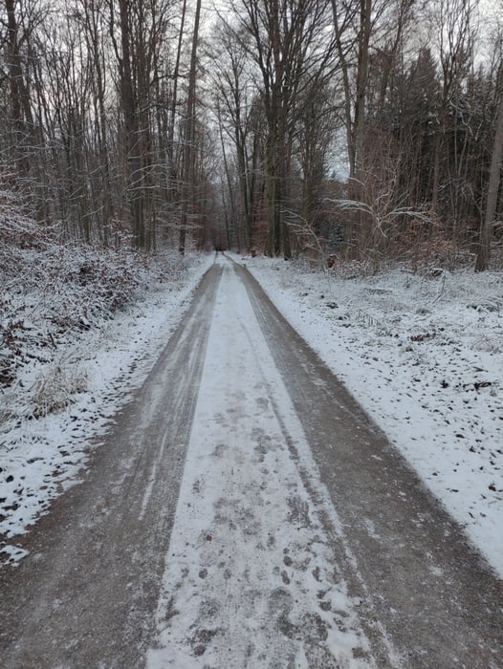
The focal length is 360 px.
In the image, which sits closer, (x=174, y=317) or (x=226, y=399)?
(x=226, y=399)

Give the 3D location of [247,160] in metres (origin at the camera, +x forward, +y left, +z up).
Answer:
(31.23, 0.37, 15.20)

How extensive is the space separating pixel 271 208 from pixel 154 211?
26.1ft

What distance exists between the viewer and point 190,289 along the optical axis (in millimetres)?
13539

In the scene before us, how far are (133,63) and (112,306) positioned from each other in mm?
10221

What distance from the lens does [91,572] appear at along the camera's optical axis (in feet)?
7.02

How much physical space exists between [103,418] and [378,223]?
9653 millimetres

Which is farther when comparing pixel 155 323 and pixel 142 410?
pixel 155 323

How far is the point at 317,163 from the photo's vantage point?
20656 millimetres

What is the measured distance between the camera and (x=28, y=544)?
2381 mm

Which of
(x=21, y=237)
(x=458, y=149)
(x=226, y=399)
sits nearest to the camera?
(x=226, y=399)

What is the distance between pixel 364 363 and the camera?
18.9 feet

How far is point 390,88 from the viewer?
694 inches

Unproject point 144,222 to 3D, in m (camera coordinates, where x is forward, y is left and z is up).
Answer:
(17.52, 5.21, 5.49)

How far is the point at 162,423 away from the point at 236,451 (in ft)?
3.31

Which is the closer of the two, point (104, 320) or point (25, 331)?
point (25, 331)

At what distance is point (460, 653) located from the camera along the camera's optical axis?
1.70m

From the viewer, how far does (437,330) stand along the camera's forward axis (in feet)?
22.2

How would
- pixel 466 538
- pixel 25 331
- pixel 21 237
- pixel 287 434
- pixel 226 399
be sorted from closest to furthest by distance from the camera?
pixel 466 538, pixel 287 434, pixel 226 399, pixel 25 331, pixel 21 237

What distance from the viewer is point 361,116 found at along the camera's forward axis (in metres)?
13.1

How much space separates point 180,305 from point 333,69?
43.6 feet

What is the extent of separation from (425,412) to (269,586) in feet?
9.48

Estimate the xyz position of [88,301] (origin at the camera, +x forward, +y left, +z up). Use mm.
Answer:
(7898, 3592, 727)
